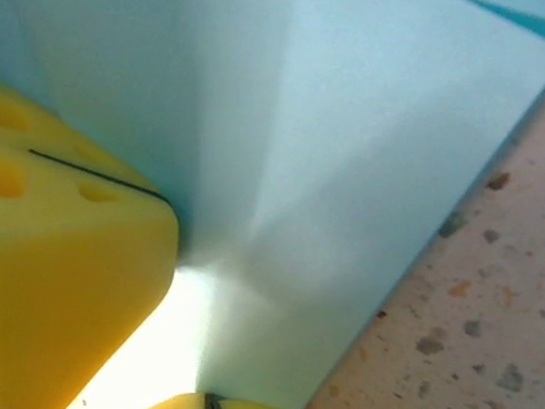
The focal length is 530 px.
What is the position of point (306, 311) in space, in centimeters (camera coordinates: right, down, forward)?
(0.5, 1.5, 7.4)

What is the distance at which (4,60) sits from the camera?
81mm

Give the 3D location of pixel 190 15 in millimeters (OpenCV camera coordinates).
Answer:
(-10, -23, 65)

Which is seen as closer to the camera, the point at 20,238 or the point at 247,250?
the point at 20,238

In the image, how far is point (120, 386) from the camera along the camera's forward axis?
0.098 m

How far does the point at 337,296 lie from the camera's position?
0.071m

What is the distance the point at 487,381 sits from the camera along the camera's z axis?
6.8 centimetres

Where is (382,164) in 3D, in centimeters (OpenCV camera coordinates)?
(1.2, -0.5, 6.2)

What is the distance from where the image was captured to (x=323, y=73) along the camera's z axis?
0.061 metres

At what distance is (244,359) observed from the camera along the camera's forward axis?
8.3cm

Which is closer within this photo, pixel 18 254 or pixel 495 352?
pixel 18 254

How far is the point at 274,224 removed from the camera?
2.79 inches

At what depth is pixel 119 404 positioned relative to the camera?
10.0 cm

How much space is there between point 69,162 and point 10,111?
0.050 feet

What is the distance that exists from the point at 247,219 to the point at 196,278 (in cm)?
1.5

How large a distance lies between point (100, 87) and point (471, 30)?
1.92 inches

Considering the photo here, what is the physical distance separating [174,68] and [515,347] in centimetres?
5.4

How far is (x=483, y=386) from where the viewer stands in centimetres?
6.8

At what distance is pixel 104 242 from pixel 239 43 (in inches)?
1.12
